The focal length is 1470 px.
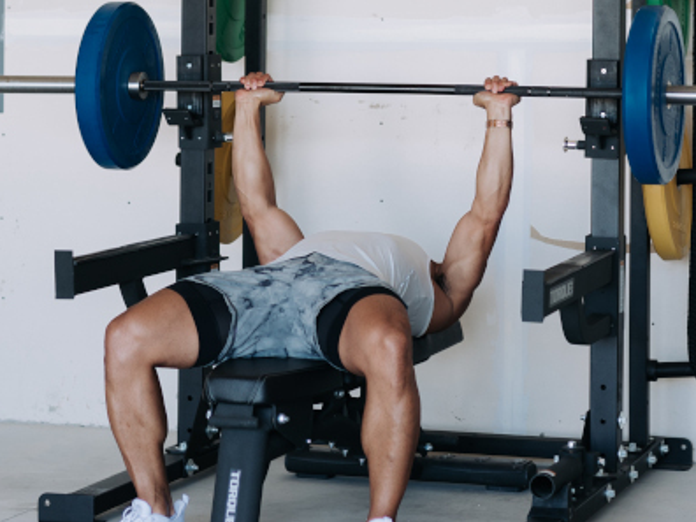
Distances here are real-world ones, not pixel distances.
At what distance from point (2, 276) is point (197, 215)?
1.09 metres

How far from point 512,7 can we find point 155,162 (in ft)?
3.52

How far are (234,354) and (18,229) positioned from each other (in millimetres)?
1525

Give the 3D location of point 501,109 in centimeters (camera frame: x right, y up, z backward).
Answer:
(32, 32, -309)

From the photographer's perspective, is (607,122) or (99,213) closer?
(607,122)

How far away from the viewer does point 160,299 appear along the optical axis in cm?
293

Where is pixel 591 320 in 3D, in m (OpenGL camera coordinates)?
(0.51, -0.13, -3.08)

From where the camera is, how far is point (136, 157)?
3420 millimetres

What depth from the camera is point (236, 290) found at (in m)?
2.95

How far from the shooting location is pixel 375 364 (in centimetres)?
276

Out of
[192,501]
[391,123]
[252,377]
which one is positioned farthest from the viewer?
[391,123]

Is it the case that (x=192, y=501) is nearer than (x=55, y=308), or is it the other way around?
(x=192, y=501)

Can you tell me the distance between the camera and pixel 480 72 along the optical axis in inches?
150

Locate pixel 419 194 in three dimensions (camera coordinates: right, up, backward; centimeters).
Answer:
(19, 18, -389)

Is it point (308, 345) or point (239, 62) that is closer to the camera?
point (308, 345)

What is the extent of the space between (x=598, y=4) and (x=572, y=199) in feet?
2.56

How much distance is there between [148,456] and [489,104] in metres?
1.01

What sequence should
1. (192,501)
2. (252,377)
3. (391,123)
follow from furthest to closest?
1. (391,123)
2. (192,501)
3. (252,377)

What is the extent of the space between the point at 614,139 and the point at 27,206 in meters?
1.86

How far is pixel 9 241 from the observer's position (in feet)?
13.9

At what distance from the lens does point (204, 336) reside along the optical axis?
113 inches

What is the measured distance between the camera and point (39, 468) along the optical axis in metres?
3.70

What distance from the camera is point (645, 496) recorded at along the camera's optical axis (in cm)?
336
